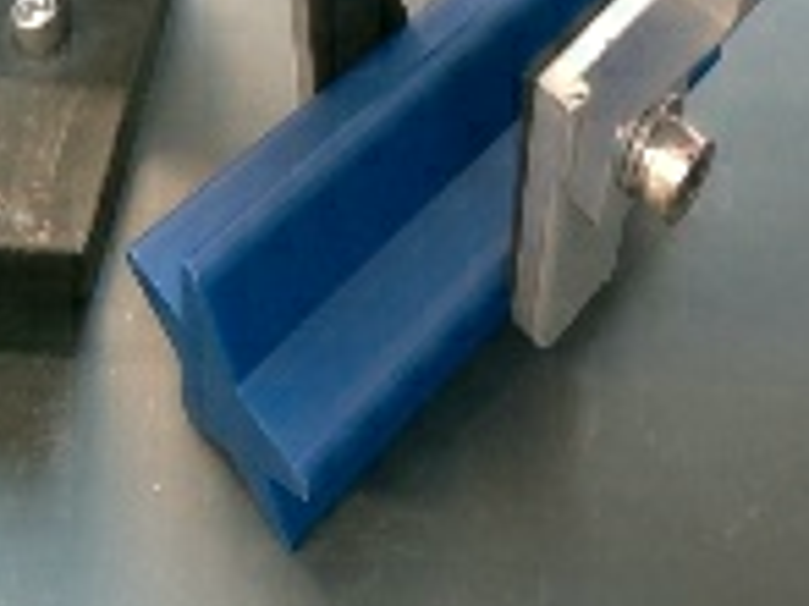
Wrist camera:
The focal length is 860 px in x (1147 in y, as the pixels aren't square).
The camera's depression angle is 51 degrees.
